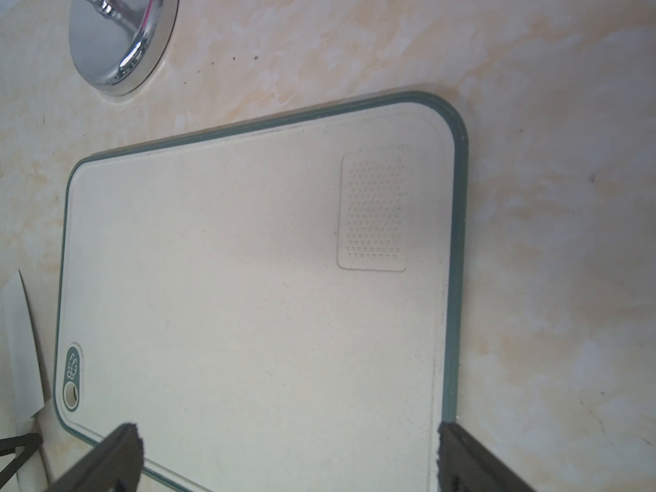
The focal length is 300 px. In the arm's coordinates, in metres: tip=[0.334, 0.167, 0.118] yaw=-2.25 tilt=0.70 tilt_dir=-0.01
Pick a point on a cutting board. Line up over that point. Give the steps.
Cutting board: pixel (263, 256)
Spot straight below the gripper: (372, 347)
Error right in the image ≈ -0.081 m
Error up in the image ≈ 0.054 m
Image right, in the arm's axes = (cos(yaw), sin(yaw)) = (cos(-2.25), sin(-2.25)) = (-0.628, -0.778)
Image up, in the arm's axes = (-sin(yaw), cos(yaw)) = (0.778, -0.628)
Move = error right × image right + error up × image up = -0.081 × (-0.628, -0.778) + 0.054 × (0.778, -0.628) = (0.093, 0.029) m
Goal = tip + move = (0.334, 0.167) + (0.093, 0.029) = (0.427, 0.196) m
Distance to move = √(0.093² + 0.029²) = 0.097 m
Lined up before the move (within 0.02 m)? 0.097 ≥ 0.02, so no
